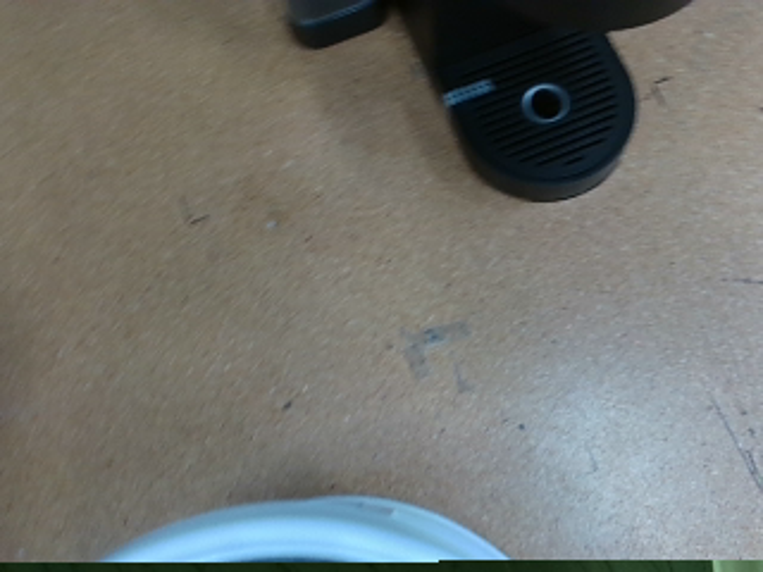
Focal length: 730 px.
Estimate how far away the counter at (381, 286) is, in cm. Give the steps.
Real span ≈ 33.1 cm
Edges: (381, 27), (381, 494)
Apparent span = 494 - 27 = 467 px
Distance from the camera = focal length · real span / apparent span = 730 · 33.1 / 467 = 51.7 cm
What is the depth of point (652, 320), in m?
0.473
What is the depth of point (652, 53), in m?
0.522
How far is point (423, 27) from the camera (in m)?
0.480
